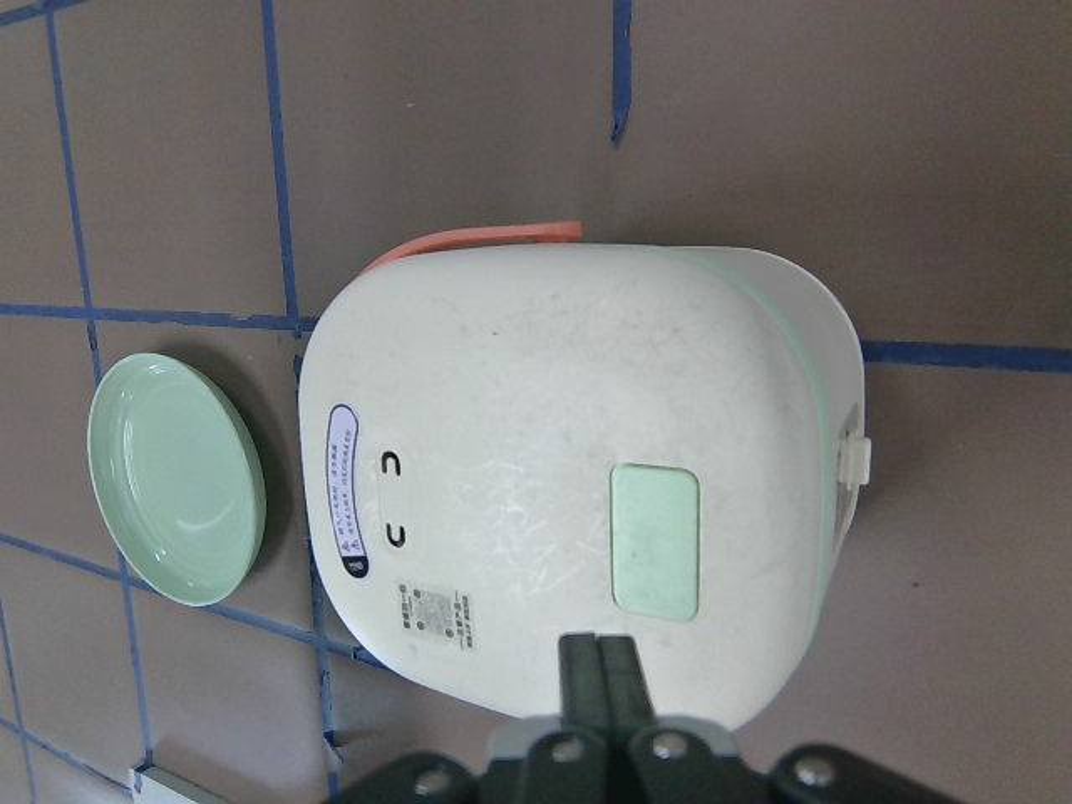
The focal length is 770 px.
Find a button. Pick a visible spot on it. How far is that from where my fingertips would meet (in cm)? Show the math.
Where the fingertips would meet: pixel (598, 688), depth ≈ 16.0 cm
Button: pixel (654, 498), depth ≈ 21.5 cm
Forward = object depth - fingertip depth = 21.5 - 16.0 = 5.5 cm
Right of the fingertips ≈ 1.9 cm
Down from the fingertips ≈ -3.2 cm
Straight-line distance = sqrt(forward^2 + right^2 + down^2) = sqrt(5.5^2 + 1.9^2 + (-3.2)^2) = 6.6 cm
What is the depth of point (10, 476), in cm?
76.2
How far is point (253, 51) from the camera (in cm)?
49.9
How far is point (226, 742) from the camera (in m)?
0.665
